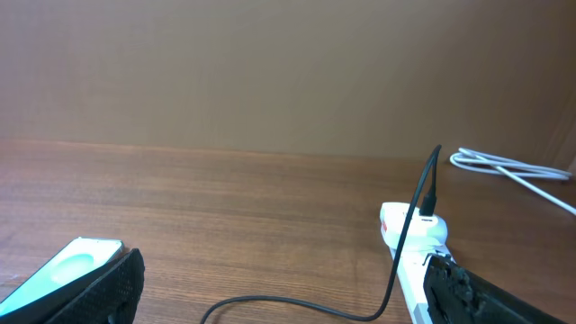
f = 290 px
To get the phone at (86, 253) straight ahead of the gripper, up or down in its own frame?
down
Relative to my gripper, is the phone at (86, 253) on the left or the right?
left
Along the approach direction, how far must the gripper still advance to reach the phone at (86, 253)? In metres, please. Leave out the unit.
0.193
